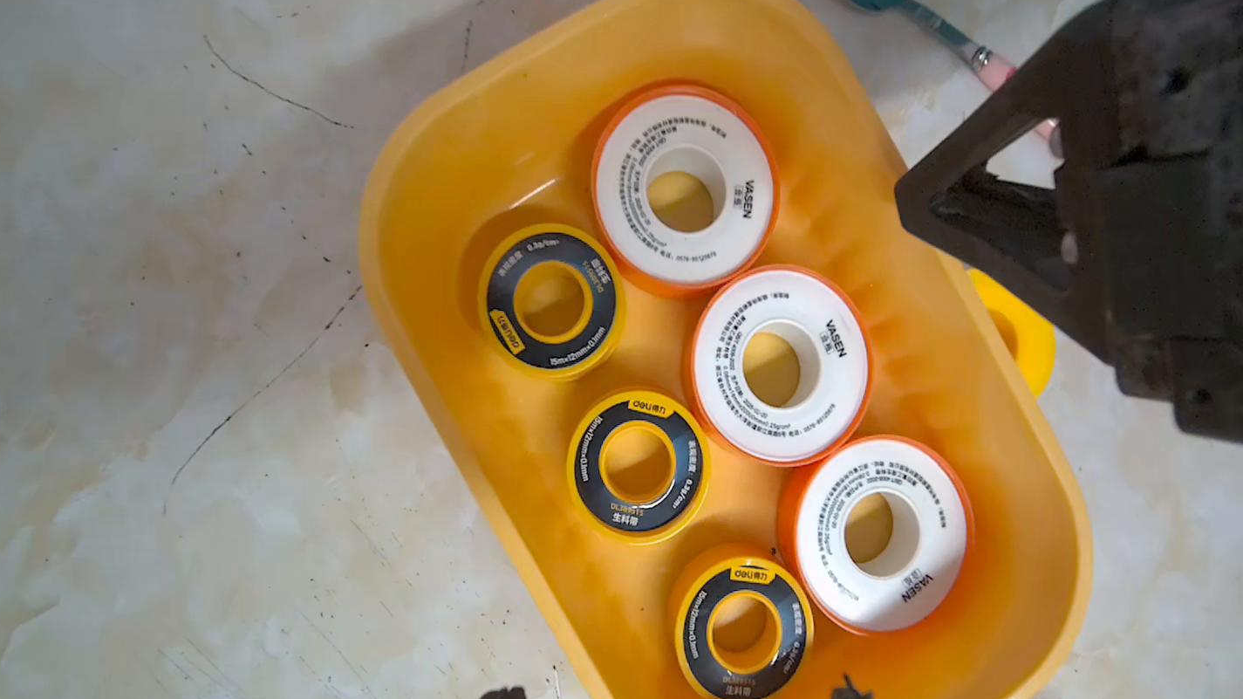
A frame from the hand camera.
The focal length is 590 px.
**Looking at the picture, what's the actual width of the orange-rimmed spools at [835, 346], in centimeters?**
Approximately 6.6 centimeters.

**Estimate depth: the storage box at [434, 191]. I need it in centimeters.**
That's 18.8 centimeters.

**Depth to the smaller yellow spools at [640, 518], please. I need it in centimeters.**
That's 21.5 centimeters.

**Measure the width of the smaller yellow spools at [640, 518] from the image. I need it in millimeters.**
About 52 millimeters, judging by the image.

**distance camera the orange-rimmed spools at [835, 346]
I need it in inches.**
Depth: 8.7 inches.

